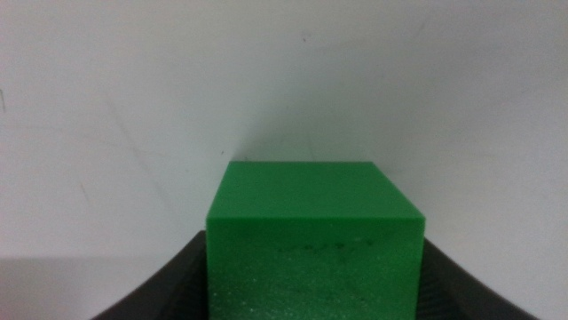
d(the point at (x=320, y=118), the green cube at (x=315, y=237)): 2.1 inches
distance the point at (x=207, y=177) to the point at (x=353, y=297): 2.7 inches
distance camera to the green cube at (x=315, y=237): 3.7 inches
